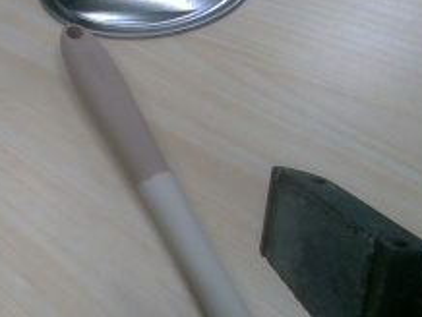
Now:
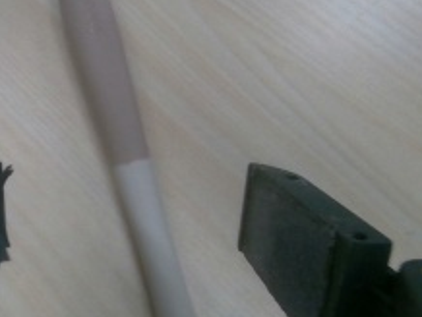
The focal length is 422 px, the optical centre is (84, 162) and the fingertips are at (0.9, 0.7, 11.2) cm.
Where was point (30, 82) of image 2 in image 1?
[50, 132]
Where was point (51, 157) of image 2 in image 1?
[79, 190]
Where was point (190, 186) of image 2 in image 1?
[217, 193]
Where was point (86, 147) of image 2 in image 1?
[109, 176]
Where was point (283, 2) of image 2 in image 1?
[264, 29]
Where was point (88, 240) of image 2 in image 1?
[126, 256]
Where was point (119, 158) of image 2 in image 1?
[140, 176]
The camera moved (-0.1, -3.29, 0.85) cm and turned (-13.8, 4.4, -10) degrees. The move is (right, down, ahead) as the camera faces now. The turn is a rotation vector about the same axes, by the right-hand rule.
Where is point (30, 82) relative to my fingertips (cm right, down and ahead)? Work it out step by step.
Same point in image 1: (50, 132)
Lens distortion: small
With the camera's turn undone = (50, 132) rotated by (13.8, -4.4, 10) degrees = (30, 17)
Shift in y = 17 - 82 = -65 px
Pixels from centre = 17 - 162 = -145 px
Depth = (focal length * move down - pixels from centre * move ahead) / shift = (422 * (-3.29) - (-145) * 0.85) / (-65) = (-1388.38 - (-123.25)) / (-65) = -1265.13 / (-65) = 19.5 cm
Right of the camera = (x - centre x) * depth / focal length = (30 - 84) * 19.5 / 422 = -2.5 cm
Down from the camera = (y - centre y) * depth / focal length = (82 - 162) * 19.5 / 422 = -3.7 cm
From the fingertips = (right, down, depth) - fingertips = (-2.5, -3.7, 19.5) - (0.9, 0.7, 11.2) = (-3.4, -4.4, 8.3) cm
Would the fingertips close on that exact spot? no
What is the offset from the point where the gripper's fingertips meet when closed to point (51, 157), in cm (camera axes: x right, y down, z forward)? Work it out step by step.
Same point in image 1: (79, 190)
Lens distortion: small
With the camera's turn undone = (79, 190) rotated by (13.8, -4.4, 10) degrees = (50, 84)
Shift in y = 84 - 157 = -73 px
Pixels from centre = 84 - 162 = -78 px
Depth = (focal length * move down - pixels from centre * move ahead) / shift = (422 * (-3.29) - (-78) * 0.85) / (-73) = (-1388.38 - (-66.3)) / (-73) = -1322.08 / (-73) = 18.1 cm
Right of the camera = (x - centre x) * depth / focal length = (51 - 84) * 18.1 / 422 = -1.4 cm
Down from the camera = (y - centre y) * depth / focal length = (157 - 162) * 18.1 / 422 = -0.2 cm
From the fingertips = (right, down, depth) - fingertips = (-1.4, -0.2, 18.1) - (0.9, 0.7, 11.2) = (-2.3, -0.9, 6.9) cm
Would the fingertips close on that exact spot? no
